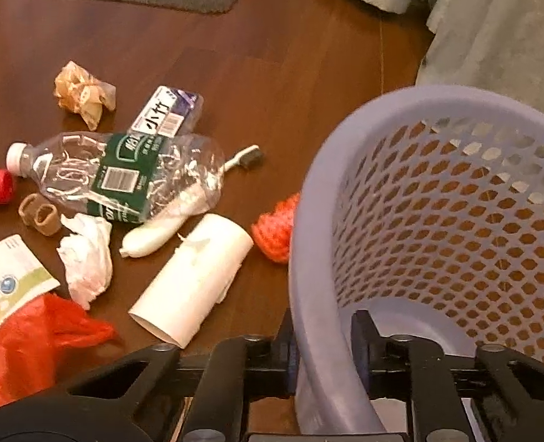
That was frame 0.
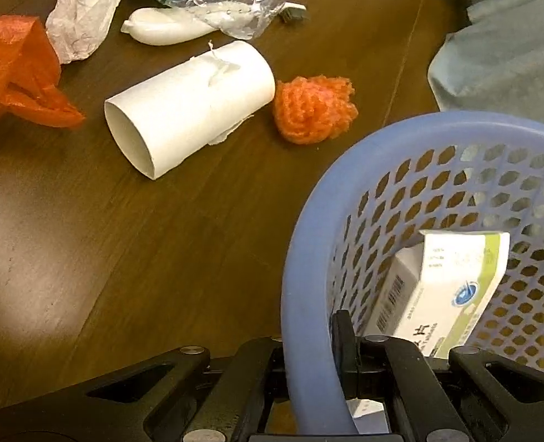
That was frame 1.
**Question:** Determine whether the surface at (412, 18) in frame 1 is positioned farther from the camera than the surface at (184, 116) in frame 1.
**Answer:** Yes

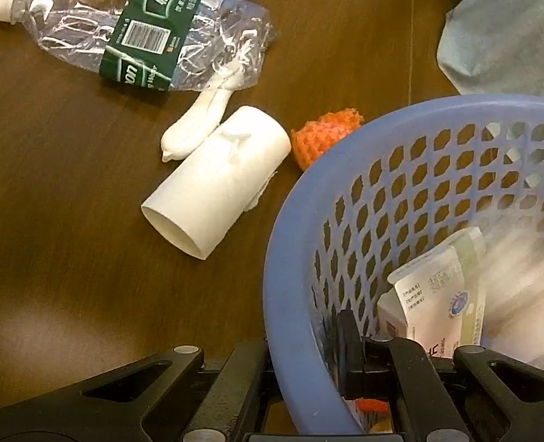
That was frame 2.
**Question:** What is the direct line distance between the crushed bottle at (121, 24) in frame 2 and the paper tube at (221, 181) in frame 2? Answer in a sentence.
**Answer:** The 3D distance between the crushed bottle at (121, 24) in frame 2 and the paper tube at (221, 181) in frame 2 comes to 12.5 cm.

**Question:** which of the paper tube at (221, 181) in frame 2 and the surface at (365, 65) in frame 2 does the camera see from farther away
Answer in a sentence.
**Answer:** Of the two, the paper tube at (221, 181) in frame 2 and the surface at (365, 65) in frame 2, the farther is the surface at (365, 65) in frame 2.

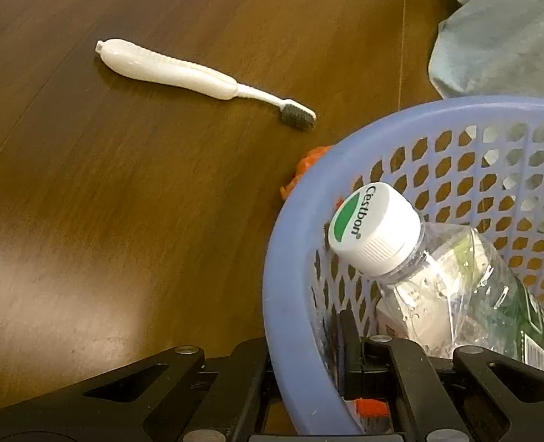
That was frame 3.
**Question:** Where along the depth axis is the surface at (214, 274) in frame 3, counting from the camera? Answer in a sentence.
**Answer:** The scene depth at the surface at (214, 274) in frame 3 is 22.9 cm.

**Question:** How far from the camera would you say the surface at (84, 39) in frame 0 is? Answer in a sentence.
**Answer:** The depth of the surface at (84, 39) in frame 0 is 51.0 cm.

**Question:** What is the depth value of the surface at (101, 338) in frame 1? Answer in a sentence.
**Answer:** Along the camera's viewing axis, the surface at (101, 338) in frame 1 is 17.9 cm out.

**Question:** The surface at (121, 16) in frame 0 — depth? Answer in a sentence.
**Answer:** In camera coordinates, the surface at (121, 16) in frame 0 has a depth of 55.0 cm.

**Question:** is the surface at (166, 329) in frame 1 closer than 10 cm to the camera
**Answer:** No

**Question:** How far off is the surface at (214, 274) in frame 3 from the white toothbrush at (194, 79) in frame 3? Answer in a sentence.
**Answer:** In the real scene, the white toothbrush at (194, 79) in frame 3 and the surface at (214, 274) in frame 3 are separated by 12.1 cm, point to point.

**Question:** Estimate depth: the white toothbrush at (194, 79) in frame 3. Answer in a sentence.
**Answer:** The z-distance from the camera to the white toothbrush at (194, 79) in frame 3 is 24.6 cm.

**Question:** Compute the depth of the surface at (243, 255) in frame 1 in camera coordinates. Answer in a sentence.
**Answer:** From where the picture was taken, the surface at (243, 255) in frame 1 is about 23.6 cm away.

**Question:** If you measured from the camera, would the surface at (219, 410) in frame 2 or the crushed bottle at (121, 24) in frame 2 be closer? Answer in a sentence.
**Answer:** Out of the surface at (219, 410) in frame 2 and the crushed bottle at (121, 24) in frame 2, closest to the camera is the surface at (219, 410) in frame 2.

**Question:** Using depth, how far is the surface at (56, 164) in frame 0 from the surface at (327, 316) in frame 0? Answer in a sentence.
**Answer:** The real-world distance between the surface at (56, 164) in frame 0 and the surface at (327, 316) in frame 0 is approximately 33.1 cm.

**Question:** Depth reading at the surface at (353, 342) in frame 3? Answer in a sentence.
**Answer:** Looking through the camera, the surface at (353, 342) in frame 3 is about 9.4 cm away.

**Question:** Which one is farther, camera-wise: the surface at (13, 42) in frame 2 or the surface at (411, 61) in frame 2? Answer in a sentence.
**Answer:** Of the surface at (13, 42) in frame 2 and the surface at (411, 61) in frame 2, the camera is farther from the surface at (411, 61) in frame 2.

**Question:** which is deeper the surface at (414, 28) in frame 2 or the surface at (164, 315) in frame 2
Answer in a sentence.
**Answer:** Looking at the surface at (414, 28) in frame 2 and the surface at (164, 315) in frame 2, the one further back is the surface at (414, 28) in frame 2.

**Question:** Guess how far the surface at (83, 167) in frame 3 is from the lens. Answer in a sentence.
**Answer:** The surface at (83, 167) in frame 3 appears at a camera distance of 21.5 cm.

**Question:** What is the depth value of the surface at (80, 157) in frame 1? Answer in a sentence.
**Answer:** In camera coordinates, the surface at (80, 157) in frame 1 has a depth of 18.9 cm.

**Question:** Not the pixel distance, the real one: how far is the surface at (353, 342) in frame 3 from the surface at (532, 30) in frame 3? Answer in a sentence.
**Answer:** The 3D distance between the surface at (353, 342) in frame 3 and the surface at (532, 30) in frame 3 comes to 41.6 cm.

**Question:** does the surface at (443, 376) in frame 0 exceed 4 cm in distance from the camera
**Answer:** Yes

